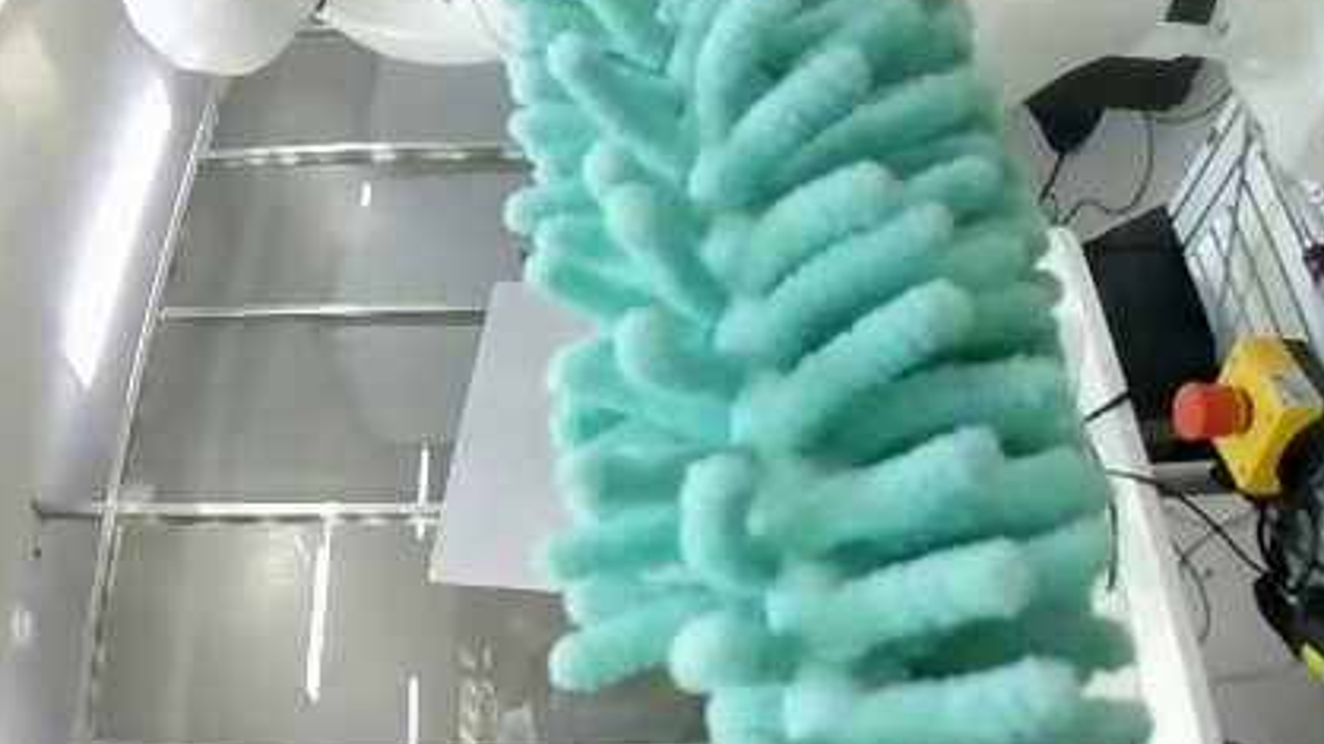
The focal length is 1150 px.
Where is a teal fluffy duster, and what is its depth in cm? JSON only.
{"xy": [837, 498], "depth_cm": 10.4}
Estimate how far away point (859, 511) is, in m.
0.103
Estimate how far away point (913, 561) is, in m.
0.101
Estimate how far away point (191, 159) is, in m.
2.840
